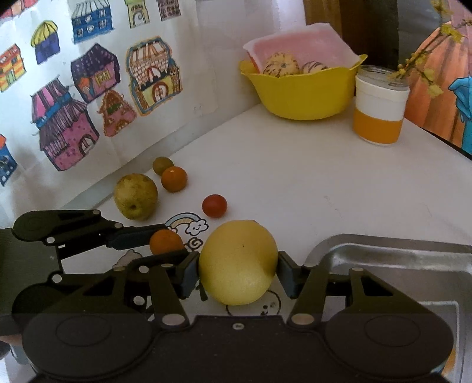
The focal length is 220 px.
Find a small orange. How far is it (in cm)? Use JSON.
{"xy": [173, 180], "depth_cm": 25.9}
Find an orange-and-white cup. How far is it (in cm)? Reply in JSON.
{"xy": [380, 96], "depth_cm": 22.0}
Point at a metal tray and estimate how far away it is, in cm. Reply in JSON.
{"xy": [409, 265], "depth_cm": 14.5}
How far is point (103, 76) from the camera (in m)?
0.198
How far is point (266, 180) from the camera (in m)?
0.258
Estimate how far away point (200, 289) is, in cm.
17.6
